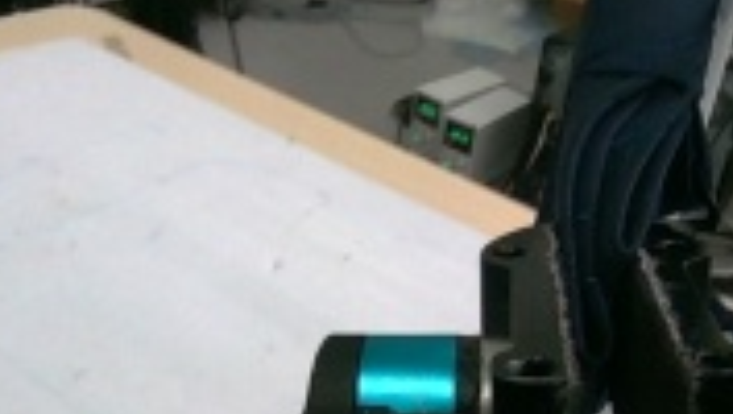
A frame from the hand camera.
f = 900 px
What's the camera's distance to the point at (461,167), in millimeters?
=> 1856 millimeters
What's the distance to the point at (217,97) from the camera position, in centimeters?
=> 61.2 centimeters
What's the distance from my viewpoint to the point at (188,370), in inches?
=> 14.0 inches
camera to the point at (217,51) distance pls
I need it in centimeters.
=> 237.9 centimeters
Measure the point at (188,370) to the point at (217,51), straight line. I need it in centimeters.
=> 209.5 centimeters
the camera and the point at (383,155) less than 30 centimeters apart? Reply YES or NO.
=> NO
